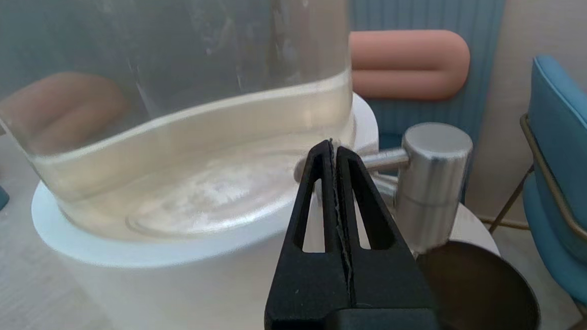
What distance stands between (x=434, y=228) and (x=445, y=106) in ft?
3.38

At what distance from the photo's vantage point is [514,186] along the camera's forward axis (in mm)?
1152

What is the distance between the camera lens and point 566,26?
0.84 m

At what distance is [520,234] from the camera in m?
1.21

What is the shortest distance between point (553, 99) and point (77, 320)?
88.5 cm

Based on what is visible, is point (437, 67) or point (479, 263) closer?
point (479, 263)

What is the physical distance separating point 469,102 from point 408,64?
0.23 meters

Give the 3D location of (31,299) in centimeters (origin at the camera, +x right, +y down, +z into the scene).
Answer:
(-38.0, 19.5, 47.9)

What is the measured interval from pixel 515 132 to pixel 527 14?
0.36 meters

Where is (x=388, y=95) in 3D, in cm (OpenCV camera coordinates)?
(31.4, -23.1, 108.3)

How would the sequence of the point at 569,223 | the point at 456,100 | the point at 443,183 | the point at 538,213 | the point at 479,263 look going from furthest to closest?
the point at 456,100 > the point at 538,213 > the point at 569,223 > the point at 479,263 > the point at 443,183

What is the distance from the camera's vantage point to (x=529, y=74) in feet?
3.07

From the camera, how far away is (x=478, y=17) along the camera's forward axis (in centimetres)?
89.2

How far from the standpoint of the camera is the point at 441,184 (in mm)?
138

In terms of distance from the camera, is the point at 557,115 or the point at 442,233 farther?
the point at 557,115

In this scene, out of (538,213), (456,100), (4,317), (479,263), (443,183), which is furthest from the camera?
(456,100)

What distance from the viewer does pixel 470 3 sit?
2.884 ft

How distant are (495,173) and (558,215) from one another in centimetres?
50.1

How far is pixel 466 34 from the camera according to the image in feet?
3.03

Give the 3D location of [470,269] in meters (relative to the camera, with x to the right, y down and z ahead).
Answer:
(0.130, 0.077, 0.237)

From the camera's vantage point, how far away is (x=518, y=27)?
2.884 feet

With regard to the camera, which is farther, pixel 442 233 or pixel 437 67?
pixel 437 67

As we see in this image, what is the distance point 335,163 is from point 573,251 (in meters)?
0.81
